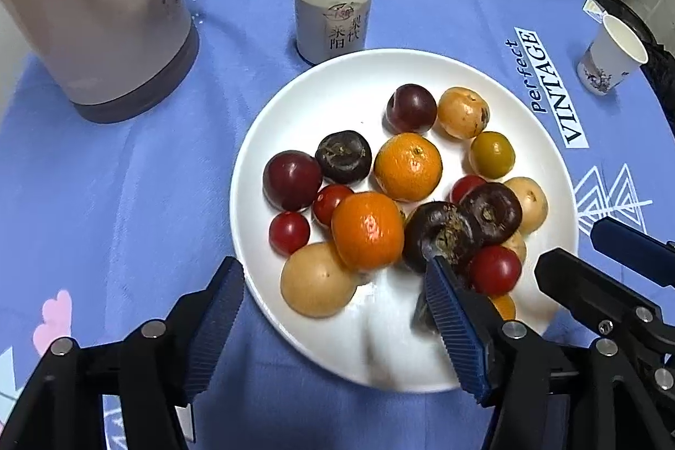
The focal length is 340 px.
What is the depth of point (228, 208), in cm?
24.1
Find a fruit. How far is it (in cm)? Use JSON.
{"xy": [409, 161], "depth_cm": 21.6}
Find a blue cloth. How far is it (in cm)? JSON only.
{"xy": [99, 223], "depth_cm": 22.9}
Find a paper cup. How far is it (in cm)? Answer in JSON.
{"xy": [615, 53], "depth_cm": 26.0}
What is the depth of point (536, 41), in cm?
34.6
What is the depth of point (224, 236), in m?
0.233
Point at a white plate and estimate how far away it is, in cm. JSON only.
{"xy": [369, 344], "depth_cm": 19.7}
